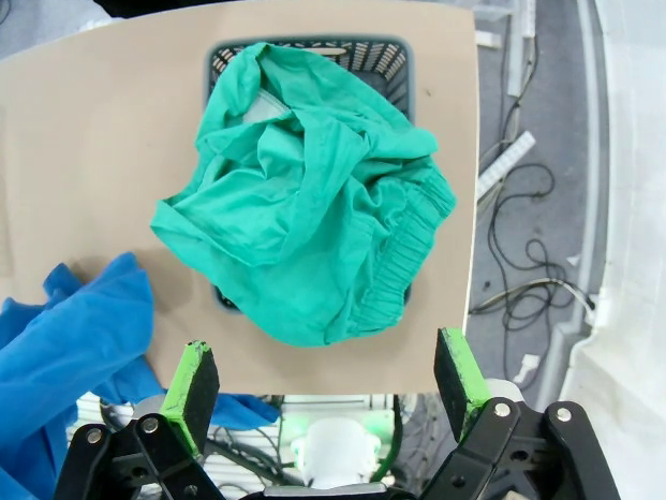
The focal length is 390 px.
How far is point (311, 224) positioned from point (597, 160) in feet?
5.304

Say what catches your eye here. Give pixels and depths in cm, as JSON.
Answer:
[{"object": "sea-green garment", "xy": [302, 219], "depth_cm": 27.0}]

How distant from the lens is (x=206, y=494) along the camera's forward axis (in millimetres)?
67

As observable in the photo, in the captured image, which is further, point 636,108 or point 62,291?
point 636,108

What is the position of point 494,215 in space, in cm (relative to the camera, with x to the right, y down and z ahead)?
(64.1, -14.1, 145.8)

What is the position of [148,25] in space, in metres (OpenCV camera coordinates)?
(-0.272, -0.335, 0.467)

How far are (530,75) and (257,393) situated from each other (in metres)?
1.505

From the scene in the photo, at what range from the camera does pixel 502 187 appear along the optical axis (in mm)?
1435

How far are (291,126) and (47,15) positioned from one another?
72.49 inches

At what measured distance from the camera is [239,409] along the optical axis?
27.04 inches

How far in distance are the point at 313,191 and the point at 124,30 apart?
1.536ft

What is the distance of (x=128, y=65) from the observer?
1.571ft

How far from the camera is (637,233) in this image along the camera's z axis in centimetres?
117.6

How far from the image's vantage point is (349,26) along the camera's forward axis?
477 mm

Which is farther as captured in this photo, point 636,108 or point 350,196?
point 636,108

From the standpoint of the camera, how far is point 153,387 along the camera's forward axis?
0.574 metres

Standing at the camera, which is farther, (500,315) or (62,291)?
(500,315)

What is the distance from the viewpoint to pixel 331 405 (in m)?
0.747
